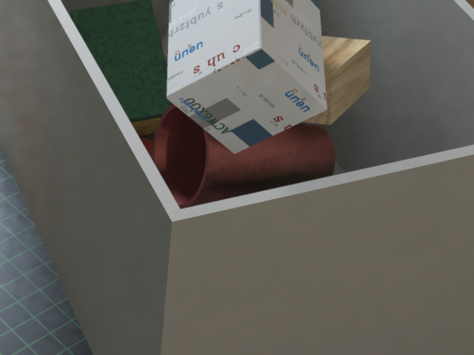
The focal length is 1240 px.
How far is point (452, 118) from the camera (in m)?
0.836
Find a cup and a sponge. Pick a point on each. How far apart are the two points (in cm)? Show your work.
Cup: pixel (239, 168), depth ≈ 77.4 cm
Sponge: pixel (129, 58), depth ≈ 91.3 cm
Offset across the image ≈ 11.6 cm
Depth offset = 91.3 − 77.4 = 13.9 cm
Straight-line distance = √(offset across the image² + depth offset²) = √(11.6² + 13.9²) = 18.1 cm
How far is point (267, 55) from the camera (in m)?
0.700
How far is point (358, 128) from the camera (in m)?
0.966
